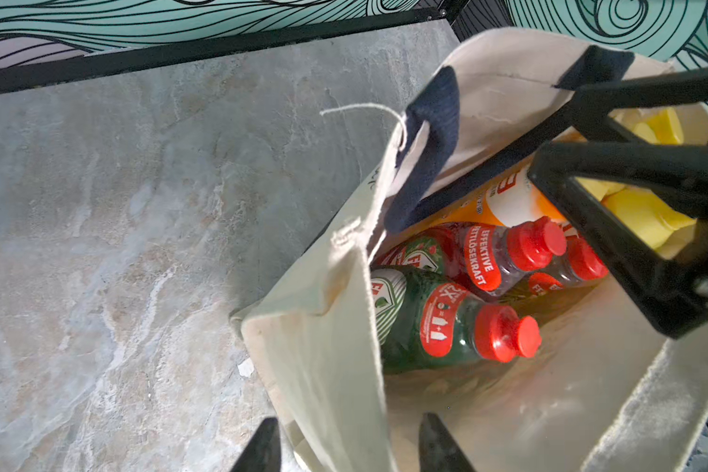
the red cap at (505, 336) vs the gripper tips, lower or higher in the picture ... higher
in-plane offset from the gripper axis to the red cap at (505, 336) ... right: 0.092 m, down: 0.038 m
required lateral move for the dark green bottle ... right
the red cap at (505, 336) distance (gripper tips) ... 0.127 m
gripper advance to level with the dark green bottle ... 0.100 m
